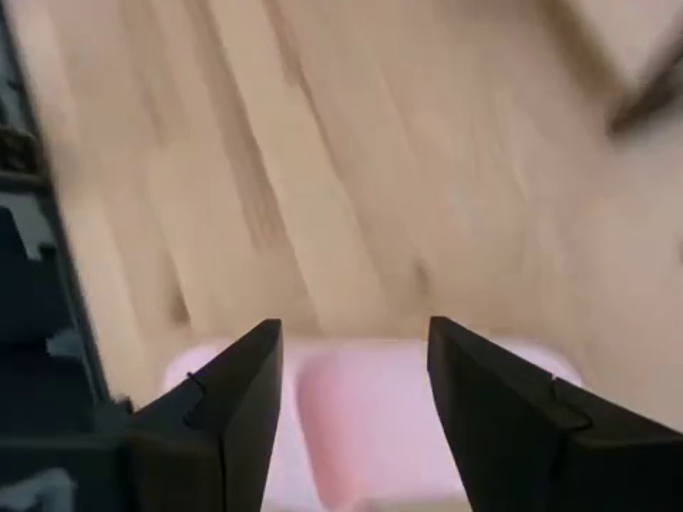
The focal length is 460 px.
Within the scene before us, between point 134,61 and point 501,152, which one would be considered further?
point 134,61

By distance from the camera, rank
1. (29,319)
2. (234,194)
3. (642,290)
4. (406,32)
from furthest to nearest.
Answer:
(29,319) > (234,194) > (406,32) > (642,290)

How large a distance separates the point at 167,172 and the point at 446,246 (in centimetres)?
21.1

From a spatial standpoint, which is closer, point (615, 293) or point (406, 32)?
point (615, 293)

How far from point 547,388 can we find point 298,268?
9.50 inches

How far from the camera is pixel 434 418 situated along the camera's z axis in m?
0.276

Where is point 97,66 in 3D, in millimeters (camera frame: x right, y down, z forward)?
(-199, -155, 360)

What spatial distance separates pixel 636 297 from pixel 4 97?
482 millimetres

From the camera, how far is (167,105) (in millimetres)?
338

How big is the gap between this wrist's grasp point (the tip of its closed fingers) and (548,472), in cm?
5.4

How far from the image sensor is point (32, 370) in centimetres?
78.1

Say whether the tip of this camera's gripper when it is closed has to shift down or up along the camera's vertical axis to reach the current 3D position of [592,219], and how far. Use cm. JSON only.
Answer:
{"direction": "up", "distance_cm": 3.8}

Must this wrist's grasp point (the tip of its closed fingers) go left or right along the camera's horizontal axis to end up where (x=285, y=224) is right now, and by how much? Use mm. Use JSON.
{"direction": "left", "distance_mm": 41}

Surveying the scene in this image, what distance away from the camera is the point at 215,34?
0.325 metres

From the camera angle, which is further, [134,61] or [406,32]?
[134,61]

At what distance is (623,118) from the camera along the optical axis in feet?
0.809

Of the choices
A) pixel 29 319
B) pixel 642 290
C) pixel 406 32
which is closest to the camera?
pixel 642 290

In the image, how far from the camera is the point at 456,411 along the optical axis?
9.0 cm

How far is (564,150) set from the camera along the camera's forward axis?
0.839ft

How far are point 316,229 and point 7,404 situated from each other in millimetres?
757

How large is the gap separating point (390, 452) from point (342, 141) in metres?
0.197

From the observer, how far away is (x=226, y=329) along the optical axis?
12.65 inches

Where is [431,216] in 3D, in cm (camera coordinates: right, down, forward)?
(5.3, -2.3, 27.7)

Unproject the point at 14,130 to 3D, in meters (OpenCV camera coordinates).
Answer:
(-0.269, -0.104, 0.359)

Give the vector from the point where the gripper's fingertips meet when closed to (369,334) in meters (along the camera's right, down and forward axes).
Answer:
(0.014, 0.030, 0.179)

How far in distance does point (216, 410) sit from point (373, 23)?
0.933ft

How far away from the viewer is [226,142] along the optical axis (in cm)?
32.2
